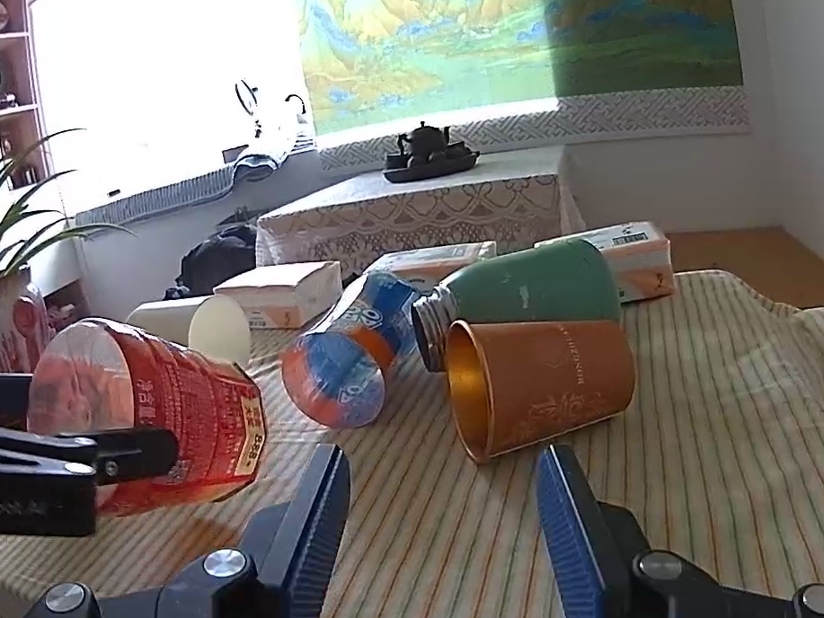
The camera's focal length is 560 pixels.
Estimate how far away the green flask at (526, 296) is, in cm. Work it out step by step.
Actual size ≈ 12.9 cm
Opposite edges: (414, 329), (611, 272)
Size in the image = sqrt((611 - 414)^2 + (329 - 272)^2) = 205 px
Distance from the camera = focal length * actual size / size in the image = 560 * 12.9 / 205 = 35.2 cm
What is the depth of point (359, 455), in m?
0.305
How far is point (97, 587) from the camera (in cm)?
21.3
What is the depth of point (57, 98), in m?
2.183
